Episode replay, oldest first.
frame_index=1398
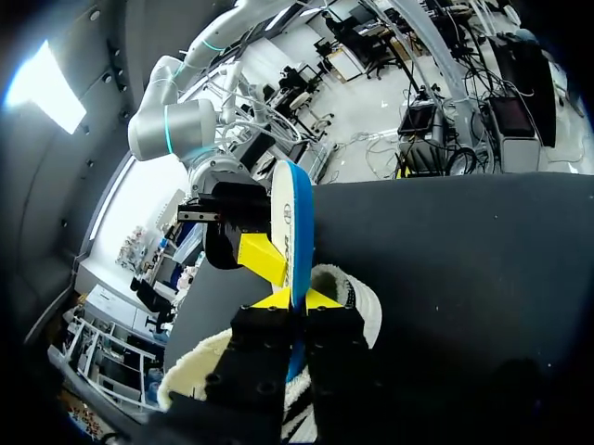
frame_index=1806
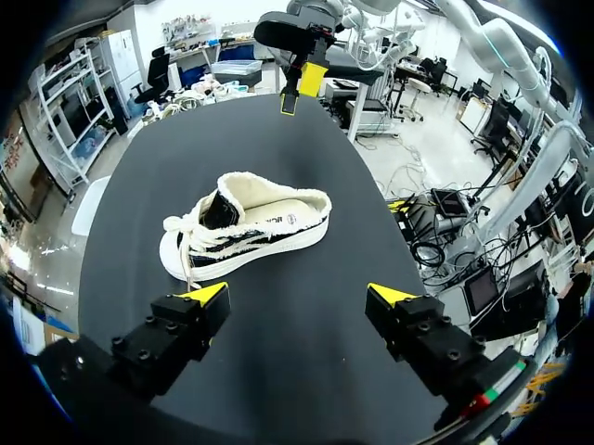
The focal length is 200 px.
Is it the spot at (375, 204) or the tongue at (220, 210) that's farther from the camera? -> The spot at (375, 204)
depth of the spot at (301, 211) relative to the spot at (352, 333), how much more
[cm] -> 7.0 cm
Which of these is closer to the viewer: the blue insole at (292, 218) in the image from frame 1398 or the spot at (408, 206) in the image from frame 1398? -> The blue insole at (292, 218) in the image from frame 1398
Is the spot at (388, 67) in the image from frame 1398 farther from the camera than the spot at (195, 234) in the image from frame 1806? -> Yes
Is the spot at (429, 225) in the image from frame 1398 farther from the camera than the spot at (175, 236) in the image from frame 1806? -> No
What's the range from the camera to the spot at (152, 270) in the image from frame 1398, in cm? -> 334.3 cm
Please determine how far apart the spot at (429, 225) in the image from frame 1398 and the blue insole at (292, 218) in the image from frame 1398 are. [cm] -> 12.9 cm
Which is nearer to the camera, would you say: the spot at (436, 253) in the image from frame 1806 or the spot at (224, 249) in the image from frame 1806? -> The spot at (224, 249) in the image from frame 1806
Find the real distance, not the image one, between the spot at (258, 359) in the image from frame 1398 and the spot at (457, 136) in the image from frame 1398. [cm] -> 120.2 cm
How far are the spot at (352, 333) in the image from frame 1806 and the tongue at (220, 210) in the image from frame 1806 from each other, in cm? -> 22.4 cm
